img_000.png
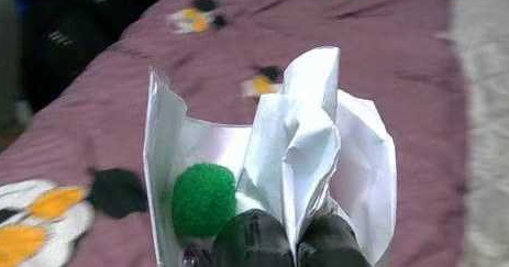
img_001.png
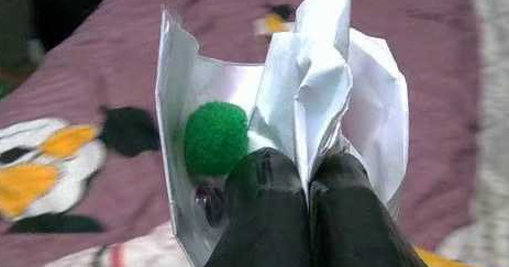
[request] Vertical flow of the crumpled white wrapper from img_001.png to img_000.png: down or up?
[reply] down
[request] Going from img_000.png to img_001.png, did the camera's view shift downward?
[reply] yes
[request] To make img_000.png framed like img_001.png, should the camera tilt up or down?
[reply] down
